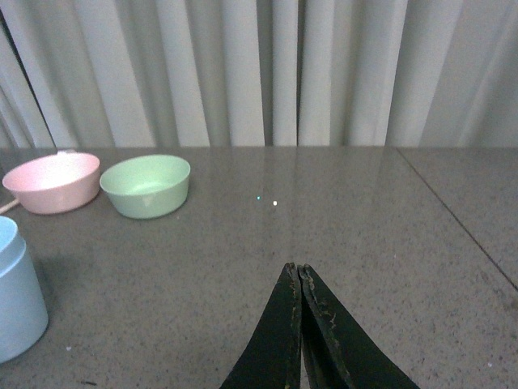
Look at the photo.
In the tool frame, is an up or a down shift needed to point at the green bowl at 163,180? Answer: down
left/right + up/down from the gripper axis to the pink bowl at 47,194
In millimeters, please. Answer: 281 to the left, 131 down
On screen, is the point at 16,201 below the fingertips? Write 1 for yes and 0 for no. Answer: 0
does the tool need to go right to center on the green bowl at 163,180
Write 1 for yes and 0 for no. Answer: 0
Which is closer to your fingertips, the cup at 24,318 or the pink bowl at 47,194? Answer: cup
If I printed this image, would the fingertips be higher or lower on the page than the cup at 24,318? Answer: higher
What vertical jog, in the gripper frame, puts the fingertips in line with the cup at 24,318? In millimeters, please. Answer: 138 down
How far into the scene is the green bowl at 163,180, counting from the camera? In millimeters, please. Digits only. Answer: 497
